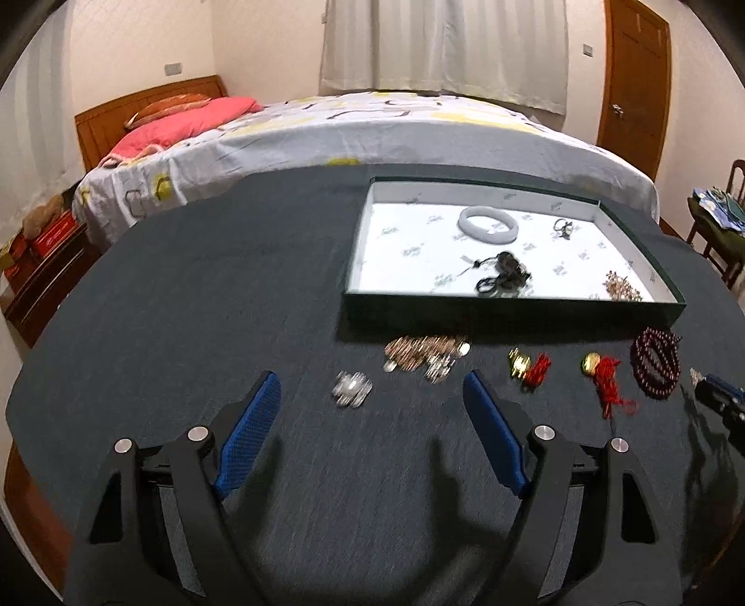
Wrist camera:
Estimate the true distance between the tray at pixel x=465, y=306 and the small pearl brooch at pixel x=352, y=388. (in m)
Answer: I get 0.085 m.
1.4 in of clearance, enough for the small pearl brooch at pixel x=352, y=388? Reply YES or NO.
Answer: YES
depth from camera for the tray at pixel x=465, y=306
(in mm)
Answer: I'd estimate 171 mm.
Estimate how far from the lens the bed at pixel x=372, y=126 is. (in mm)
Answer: Estimated at 522 mm.
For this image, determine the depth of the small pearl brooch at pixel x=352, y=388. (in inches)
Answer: Depth: 6.3 in.
